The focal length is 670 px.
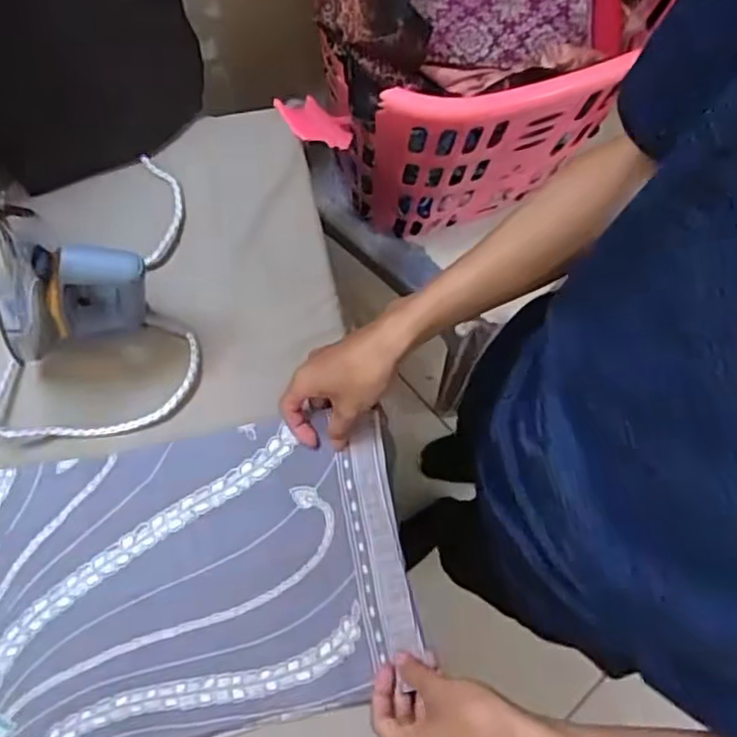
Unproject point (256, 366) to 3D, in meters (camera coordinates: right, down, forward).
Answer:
(-0.105, -0.005, 0.630)

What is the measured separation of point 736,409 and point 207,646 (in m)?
0.44

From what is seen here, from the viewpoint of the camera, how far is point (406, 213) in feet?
3.14

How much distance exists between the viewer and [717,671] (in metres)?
0.37

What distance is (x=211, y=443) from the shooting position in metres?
0.61

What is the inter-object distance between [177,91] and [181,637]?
49.3 cm

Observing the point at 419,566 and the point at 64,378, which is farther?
the point at 419,566

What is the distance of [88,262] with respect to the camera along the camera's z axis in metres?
0.48

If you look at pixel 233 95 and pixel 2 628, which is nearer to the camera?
pixel 2 628

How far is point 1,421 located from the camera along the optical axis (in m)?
0.59

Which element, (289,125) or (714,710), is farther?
(289,125)

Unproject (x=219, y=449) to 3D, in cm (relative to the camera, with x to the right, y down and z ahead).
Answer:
(-13.2, 6.8, 60.6)

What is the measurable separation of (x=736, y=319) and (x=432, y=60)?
0.51m

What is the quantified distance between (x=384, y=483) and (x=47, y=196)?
427 mm

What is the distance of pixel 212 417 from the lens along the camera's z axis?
0.61 meters

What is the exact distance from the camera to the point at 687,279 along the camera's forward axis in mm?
331

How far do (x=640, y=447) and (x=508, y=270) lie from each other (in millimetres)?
156

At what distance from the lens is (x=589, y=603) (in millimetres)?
508

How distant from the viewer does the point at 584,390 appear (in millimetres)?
430

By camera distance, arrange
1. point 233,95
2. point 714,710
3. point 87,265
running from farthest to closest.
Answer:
point 233,95 → point 87,265 → point 714,710

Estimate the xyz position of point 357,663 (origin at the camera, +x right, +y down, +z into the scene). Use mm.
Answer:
(-10, 235, 578)

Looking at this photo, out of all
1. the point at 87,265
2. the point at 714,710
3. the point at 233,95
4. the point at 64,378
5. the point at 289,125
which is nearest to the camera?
the point at 714,710

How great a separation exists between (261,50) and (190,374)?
0.53 meters
